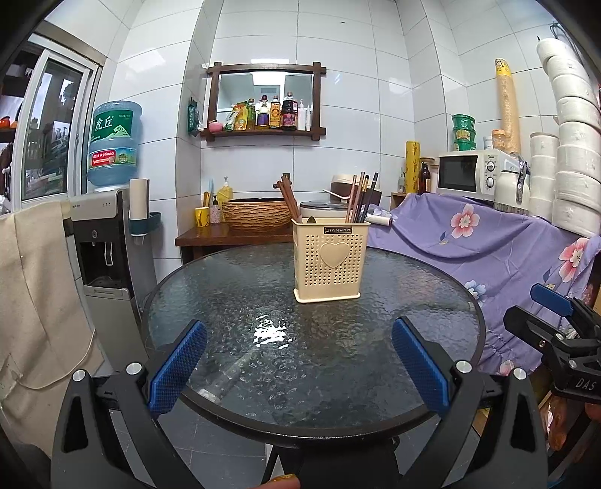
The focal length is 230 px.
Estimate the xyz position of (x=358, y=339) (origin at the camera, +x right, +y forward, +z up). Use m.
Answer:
(0.092, 0.333, -0.134)

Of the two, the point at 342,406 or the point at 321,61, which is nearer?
the point at 342,406

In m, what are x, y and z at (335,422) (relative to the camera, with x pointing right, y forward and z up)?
(0.037, 0.191, -0.176)

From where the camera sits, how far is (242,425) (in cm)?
18.1

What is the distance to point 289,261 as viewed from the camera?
0.691 meters

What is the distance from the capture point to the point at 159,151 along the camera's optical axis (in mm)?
884

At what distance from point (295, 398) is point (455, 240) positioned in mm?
928

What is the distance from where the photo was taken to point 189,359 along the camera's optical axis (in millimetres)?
93

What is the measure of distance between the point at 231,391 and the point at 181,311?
22.2cm

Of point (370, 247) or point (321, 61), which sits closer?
point (370, 247)

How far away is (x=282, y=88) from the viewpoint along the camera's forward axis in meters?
1.220

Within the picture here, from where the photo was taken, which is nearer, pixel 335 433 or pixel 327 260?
pixel 335 433

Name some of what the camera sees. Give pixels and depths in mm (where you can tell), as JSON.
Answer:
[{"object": "cream utensil holder", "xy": [331, 261], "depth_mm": 427}, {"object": "purple floral cloth", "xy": [488, 245], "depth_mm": 653}, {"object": "round glass tabletop", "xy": [233, 301]}]

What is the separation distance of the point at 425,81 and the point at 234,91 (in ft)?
4.349

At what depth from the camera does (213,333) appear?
336 mm

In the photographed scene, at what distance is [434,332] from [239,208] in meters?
0.912

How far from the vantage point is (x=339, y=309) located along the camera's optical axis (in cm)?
42.5

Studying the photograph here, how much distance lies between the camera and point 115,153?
0.663 m
